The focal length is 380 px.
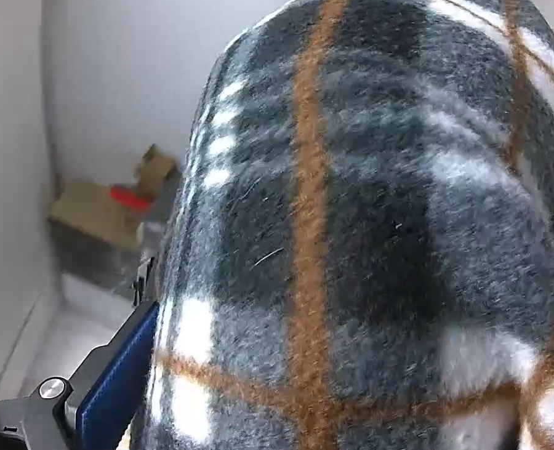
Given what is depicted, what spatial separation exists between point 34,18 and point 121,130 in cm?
107.6

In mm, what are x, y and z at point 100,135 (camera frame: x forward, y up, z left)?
(2613, 648, 1363)

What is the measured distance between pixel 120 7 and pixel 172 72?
554 mm

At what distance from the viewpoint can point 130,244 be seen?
109.07 inches

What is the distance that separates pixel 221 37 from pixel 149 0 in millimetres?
514

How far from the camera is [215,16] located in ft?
6.134

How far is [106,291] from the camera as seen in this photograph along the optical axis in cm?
329.2

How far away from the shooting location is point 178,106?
233.1cm

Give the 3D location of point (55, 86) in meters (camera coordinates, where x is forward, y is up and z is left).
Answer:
(2.363, 0.980, 1.703)

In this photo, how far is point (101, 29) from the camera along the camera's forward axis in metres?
2.017

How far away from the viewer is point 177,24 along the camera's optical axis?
6.354 feet

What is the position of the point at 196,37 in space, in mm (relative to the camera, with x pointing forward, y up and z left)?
(1976, 1069, 497)

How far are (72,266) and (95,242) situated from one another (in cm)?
60.4

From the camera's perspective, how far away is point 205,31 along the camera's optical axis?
1.942 meters

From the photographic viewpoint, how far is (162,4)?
6.095ft

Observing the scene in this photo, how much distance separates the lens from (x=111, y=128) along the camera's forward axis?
255.4cm
